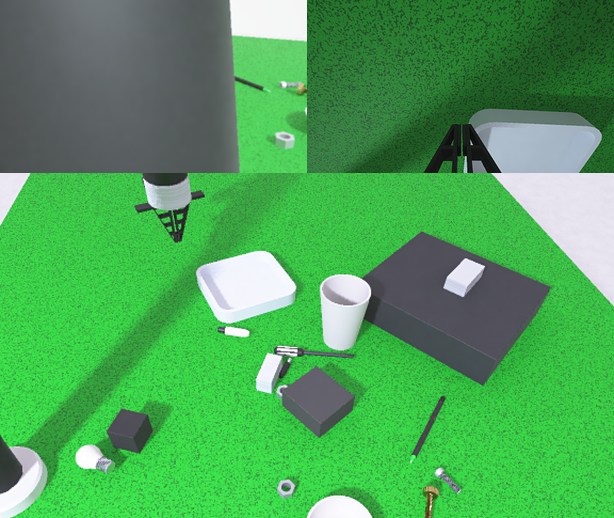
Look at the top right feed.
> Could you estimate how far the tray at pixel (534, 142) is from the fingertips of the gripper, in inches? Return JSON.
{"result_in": 5.8}
